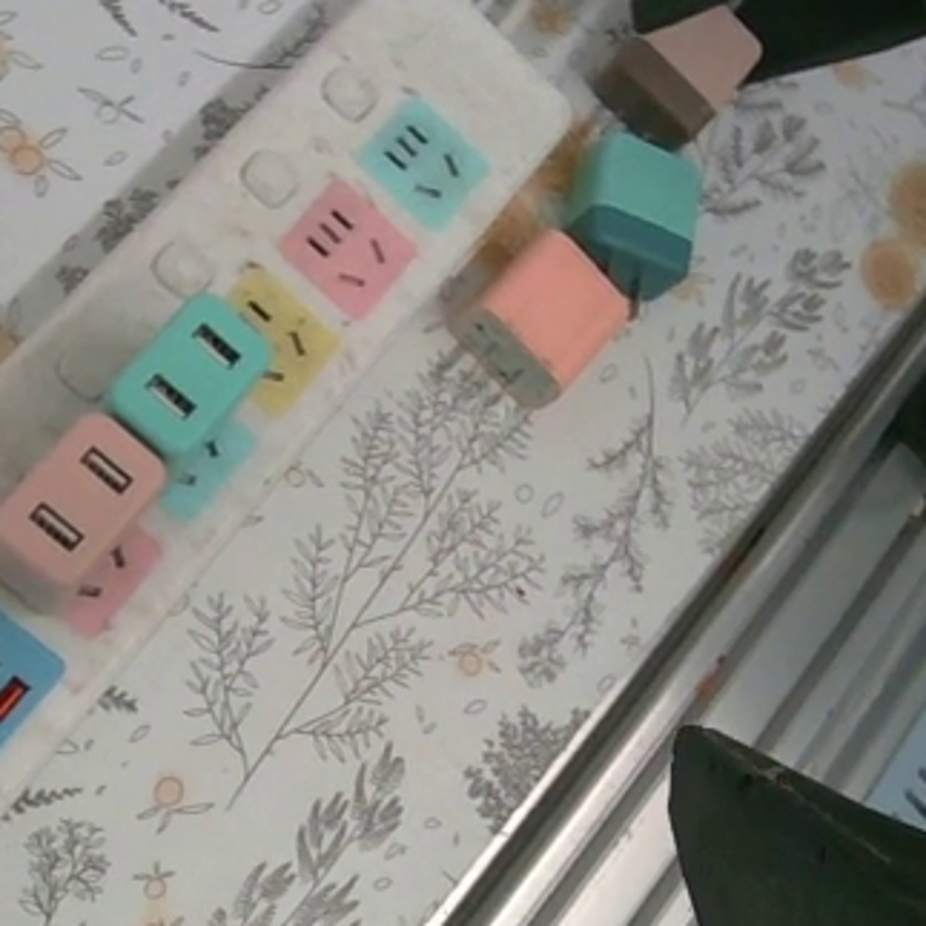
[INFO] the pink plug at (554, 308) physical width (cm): 5
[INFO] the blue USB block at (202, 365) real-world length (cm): 4
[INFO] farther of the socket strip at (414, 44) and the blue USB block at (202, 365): socket strip
